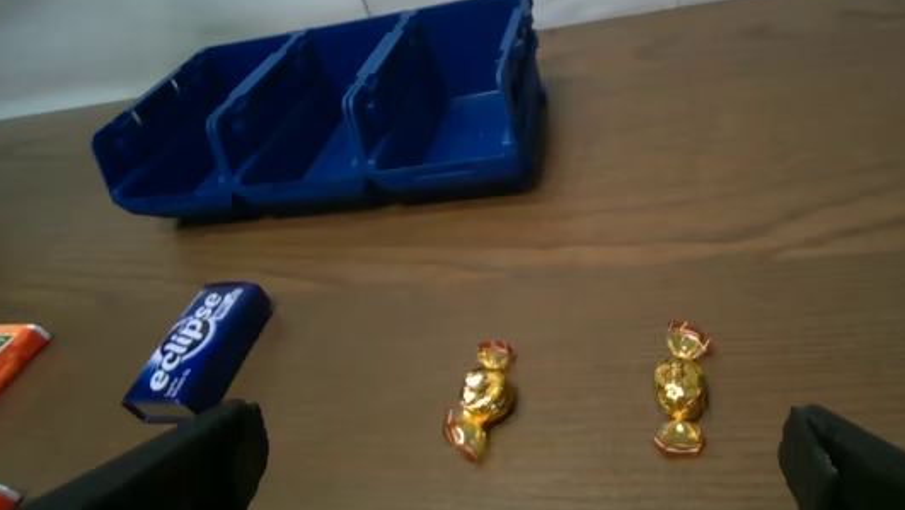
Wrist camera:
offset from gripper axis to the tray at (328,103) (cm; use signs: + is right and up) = (-18.0, -5.3)
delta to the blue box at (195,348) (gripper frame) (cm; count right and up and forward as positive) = (-17.5, -11.3, 14.7)
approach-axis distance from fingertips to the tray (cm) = 39.8
